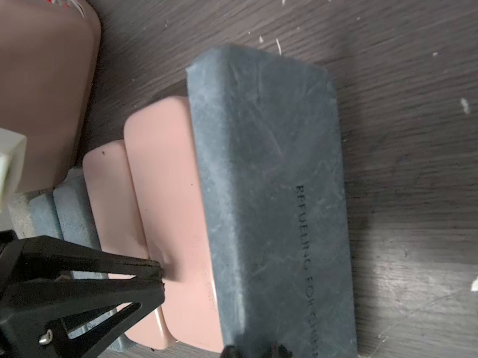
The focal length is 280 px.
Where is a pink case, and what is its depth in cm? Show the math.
Position in the image: (157, 130)
Opposite edges: (153, 103), (188, 343)
Apparent span = sqrt((188 - 153)**2 + (343 - 103)**2) = 243 px
Physical span ~ 16.2 cm
Distance = focal length * physical span / apparent span = 280 * 16.2 / 243 = 18.7 cm
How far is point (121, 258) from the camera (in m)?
0.189
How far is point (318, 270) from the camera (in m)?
0.116
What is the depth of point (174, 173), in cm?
17.9
